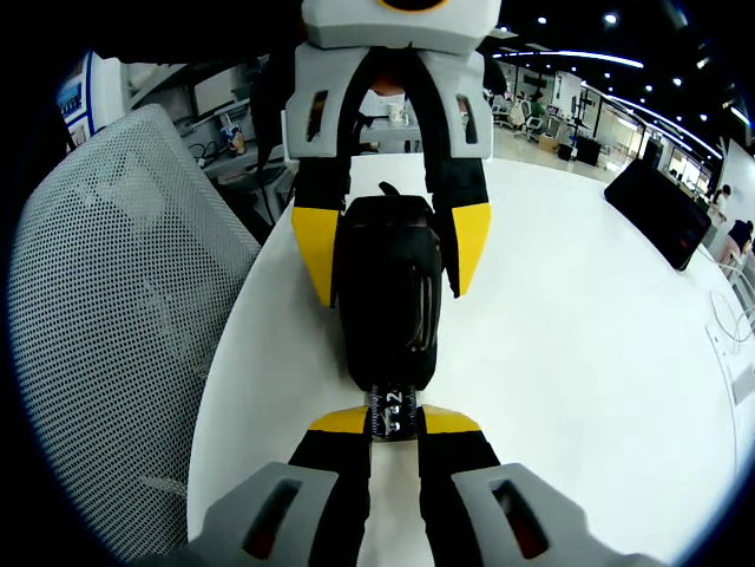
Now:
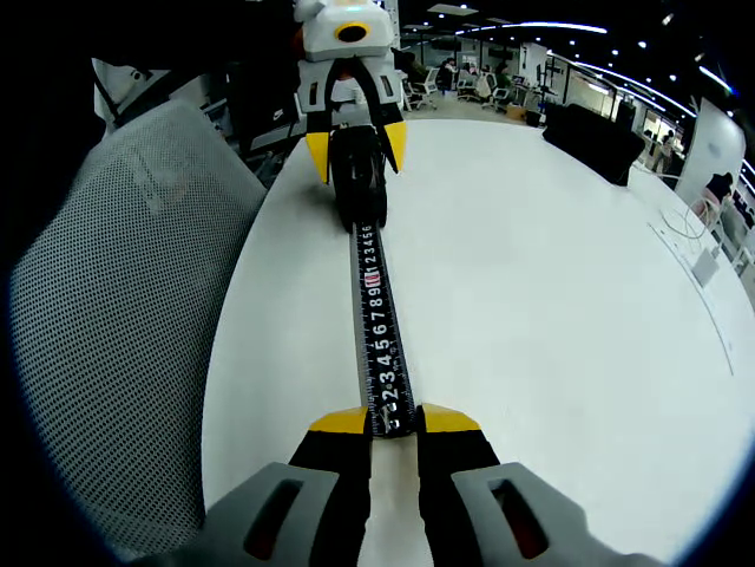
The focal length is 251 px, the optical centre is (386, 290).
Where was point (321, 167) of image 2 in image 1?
[320, 279]
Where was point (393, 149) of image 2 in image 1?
[458, 254]
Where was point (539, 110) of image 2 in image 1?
[571, 143]
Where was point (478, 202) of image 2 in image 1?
[554, 330]
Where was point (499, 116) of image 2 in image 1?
[531, 146]
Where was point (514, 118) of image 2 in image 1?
[546, 150]
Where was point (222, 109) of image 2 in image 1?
[244, 109]
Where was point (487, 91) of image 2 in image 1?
[521, 119]
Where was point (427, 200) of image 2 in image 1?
[487, 322]
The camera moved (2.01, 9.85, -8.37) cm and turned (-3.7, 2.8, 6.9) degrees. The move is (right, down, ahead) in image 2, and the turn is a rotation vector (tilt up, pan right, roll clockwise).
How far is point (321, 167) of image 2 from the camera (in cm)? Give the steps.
In image 1: (320, 279)
Lens distortion: too large to triangulate
Estimated depth ≈ 19.3 cm
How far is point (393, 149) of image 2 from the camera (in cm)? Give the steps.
In image 1: (458, 254)
Lens distortion: too large to triangulate
Estimated depth ≈ 20.1 cm
